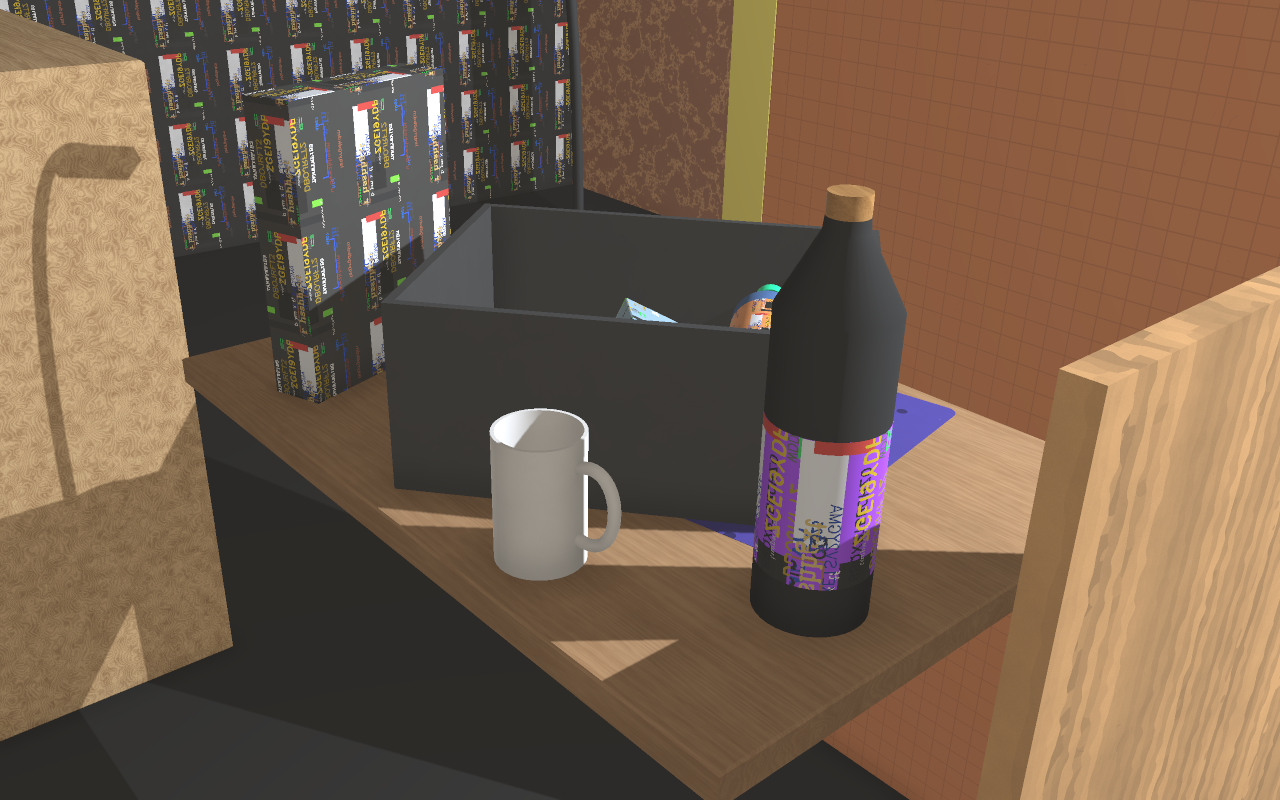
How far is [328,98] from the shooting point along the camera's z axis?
1.069 m

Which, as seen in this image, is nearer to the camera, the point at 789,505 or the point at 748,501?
the point at 789,505

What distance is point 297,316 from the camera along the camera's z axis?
112.1 cm

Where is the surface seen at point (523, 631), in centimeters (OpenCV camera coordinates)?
(-8.4, 16.6, 83.7)

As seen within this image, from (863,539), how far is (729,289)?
44.3 centimetres

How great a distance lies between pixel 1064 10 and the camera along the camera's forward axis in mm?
1360

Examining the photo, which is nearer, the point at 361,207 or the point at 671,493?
the point at 671,493

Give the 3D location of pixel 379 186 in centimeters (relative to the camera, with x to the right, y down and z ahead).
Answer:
(-25.8, -21.2, 115.6)

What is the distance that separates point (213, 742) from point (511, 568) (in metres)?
1.354

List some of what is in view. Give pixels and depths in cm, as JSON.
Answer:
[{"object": "bottle", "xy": [827, 426], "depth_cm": 75.7}]

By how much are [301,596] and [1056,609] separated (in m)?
2.121

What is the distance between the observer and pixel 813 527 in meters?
0.790

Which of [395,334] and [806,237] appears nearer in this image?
[395,334]

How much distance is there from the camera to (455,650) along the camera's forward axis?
2.237m

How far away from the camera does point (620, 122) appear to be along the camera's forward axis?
5.015m

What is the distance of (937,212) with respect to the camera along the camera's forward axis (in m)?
1.567

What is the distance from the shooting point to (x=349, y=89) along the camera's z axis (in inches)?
42.88

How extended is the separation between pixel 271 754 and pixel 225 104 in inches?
116.34
